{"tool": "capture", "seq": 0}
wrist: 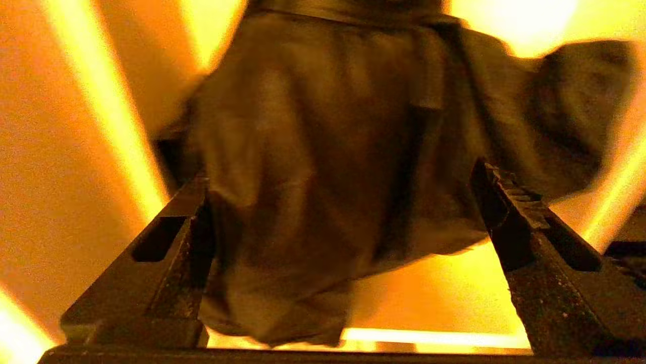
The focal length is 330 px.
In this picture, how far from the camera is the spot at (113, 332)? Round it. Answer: 6 cm
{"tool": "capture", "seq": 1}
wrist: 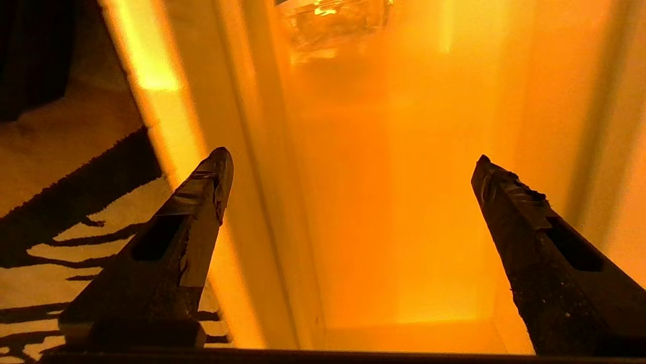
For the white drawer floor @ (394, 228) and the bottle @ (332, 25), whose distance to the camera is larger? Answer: the white drawer floor
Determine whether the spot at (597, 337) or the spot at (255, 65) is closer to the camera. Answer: the spot at (597, 337)
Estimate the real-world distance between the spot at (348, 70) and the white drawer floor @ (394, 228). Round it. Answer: 14 cm
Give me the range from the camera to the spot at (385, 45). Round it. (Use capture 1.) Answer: 22 cm
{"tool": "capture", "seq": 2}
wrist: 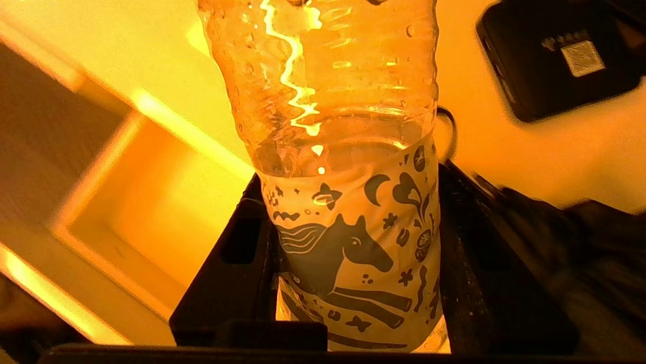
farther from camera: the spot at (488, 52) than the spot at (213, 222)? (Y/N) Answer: N
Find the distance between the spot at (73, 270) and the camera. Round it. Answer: 33 cm
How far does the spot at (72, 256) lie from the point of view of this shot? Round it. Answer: 36 cm
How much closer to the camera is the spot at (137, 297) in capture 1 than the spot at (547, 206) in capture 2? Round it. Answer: 16 cm
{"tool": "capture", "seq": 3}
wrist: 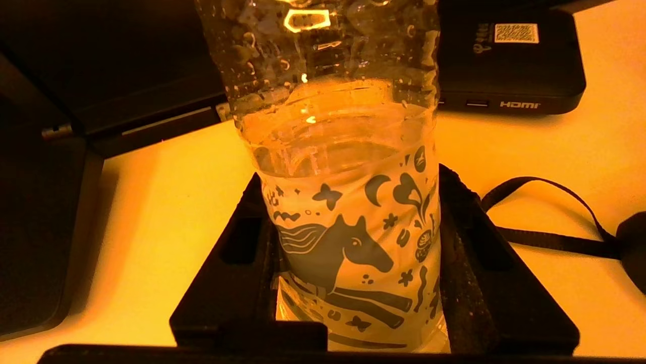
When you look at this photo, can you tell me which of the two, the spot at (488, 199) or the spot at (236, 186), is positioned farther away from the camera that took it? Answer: the spot at (236, 186)
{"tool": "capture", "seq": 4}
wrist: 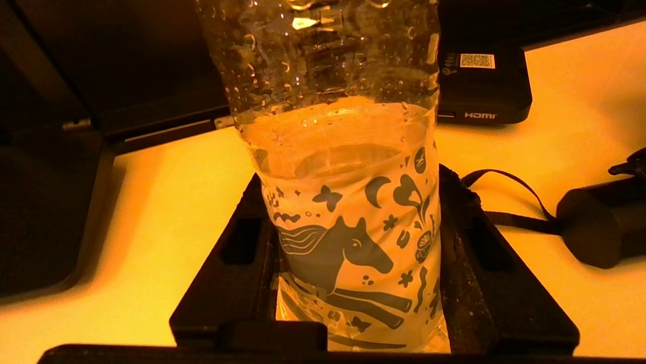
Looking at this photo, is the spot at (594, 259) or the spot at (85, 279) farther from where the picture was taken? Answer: the spot at (85, 279)
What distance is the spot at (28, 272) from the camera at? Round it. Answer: 18 cm
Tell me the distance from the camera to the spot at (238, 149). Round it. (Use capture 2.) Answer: 28 cm
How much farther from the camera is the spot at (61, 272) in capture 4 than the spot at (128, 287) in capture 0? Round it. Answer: 11 cm
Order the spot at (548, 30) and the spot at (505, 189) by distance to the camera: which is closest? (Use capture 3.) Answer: the spot at (505, 189)
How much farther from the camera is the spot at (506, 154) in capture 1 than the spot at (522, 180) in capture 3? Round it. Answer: 5 cm
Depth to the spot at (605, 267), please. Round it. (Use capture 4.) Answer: 16 cm
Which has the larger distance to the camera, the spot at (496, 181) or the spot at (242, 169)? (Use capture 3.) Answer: the spot at (242, 169)
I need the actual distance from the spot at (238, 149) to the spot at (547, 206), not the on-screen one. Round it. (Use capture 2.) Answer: 24 cm
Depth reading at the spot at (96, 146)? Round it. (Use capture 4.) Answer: 24 cm
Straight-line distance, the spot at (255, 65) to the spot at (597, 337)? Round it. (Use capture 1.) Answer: 19 cm
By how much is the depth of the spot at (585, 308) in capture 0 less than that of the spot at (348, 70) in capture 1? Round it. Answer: 17 cm
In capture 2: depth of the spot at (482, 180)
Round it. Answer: 24 cm
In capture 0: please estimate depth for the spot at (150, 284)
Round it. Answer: 7 cm
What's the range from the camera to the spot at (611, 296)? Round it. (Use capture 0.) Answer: 7 cm
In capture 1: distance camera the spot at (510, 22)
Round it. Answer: 21 cm
